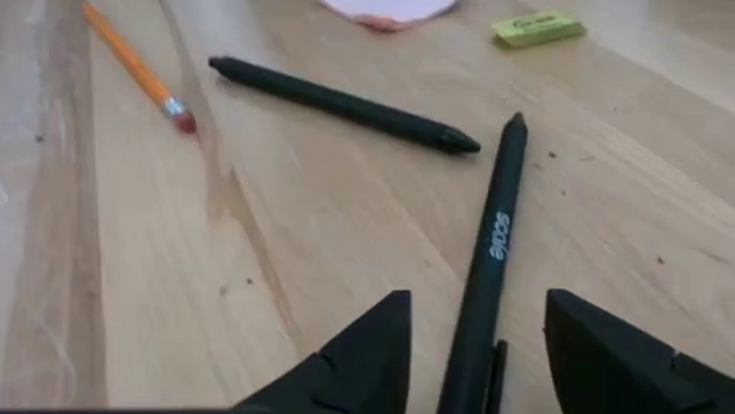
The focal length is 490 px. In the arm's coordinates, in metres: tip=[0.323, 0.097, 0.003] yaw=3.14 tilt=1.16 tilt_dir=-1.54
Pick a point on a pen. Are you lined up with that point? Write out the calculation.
Pen: at (476, 332)
Going straight down, the gripper lands at: (476, 346)
Error right in the picture ≈ 0.000 m
Error up in the picture ≈ 0.004 m
Picture right, in the arm's axes = (cos(yaw), sin(yaw)) = (cos(3.14), sin(3.14)) = (-1.000, 0.002)
Picture up, in the arm's axes = (-sin(yaw), cos(yaw)) = (-0.002, -1.000)
Move = error right * picture right + error up * picture up = 0.000 * (-1.000, 0.002) + 0.004 * (-0.002, -1.000) = (0.000, -0.004) m
New position = tip + move = (0.323, 0.097) + (0.000, -0.004) = (0.323, 0.093) m
Distance to move = sqrt(0.000^2 + (-0.004)^2) = 0.004 m
Lined up (within 0.02 m)? 0.004 < 0.02, so yes
